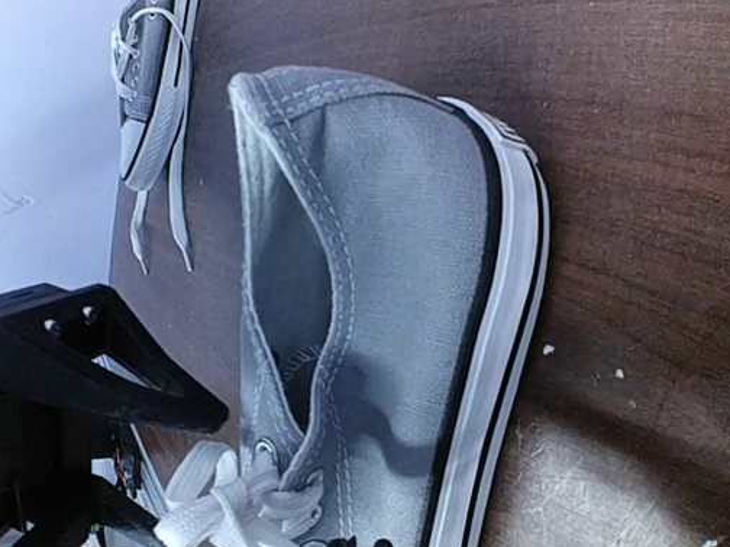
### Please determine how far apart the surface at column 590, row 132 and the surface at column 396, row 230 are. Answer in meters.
approx. 0.058 meters

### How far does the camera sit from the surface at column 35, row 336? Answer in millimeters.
approx. 126 millimeters

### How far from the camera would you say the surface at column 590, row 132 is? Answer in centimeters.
approx. 11.6 centimeters

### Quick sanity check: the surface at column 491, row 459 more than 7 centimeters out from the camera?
yes

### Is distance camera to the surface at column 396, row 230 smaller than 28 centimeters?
yes

